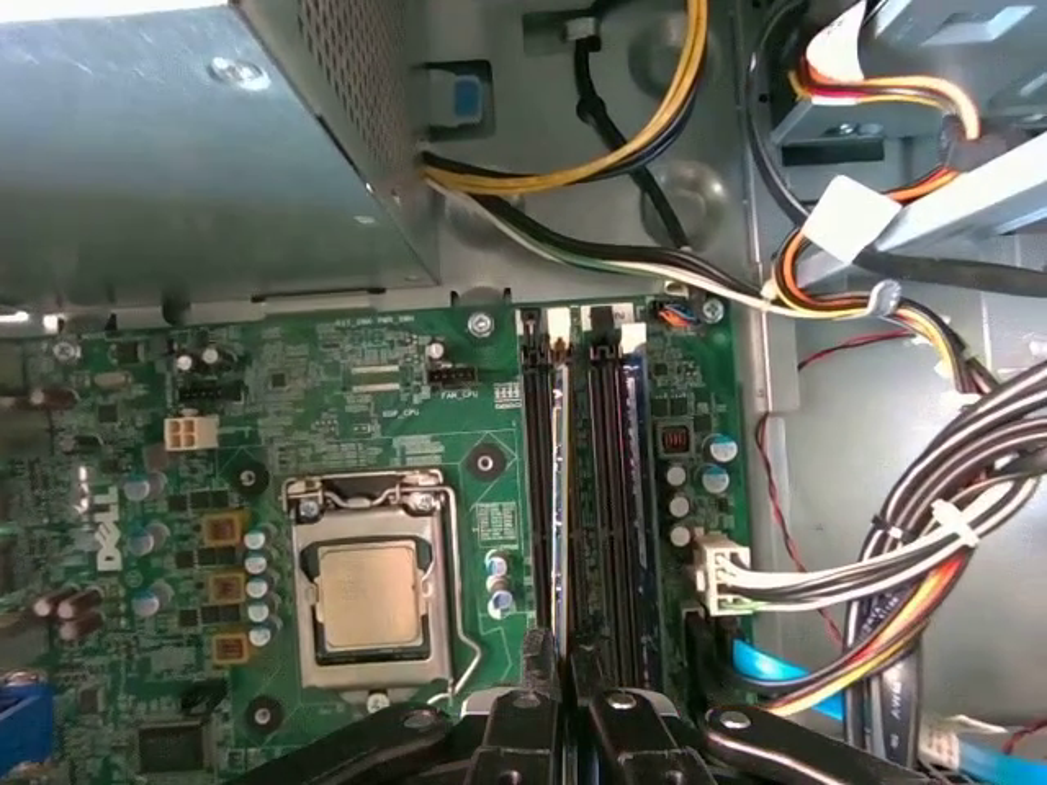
Would nudging the camera leftward bring the motherboard at (282, 527) closer to the middle of the view? Answer: Yes
Does the left side of the frame lie nearer to the motherboard at (282, 527) than the right side does? Answer: Yes
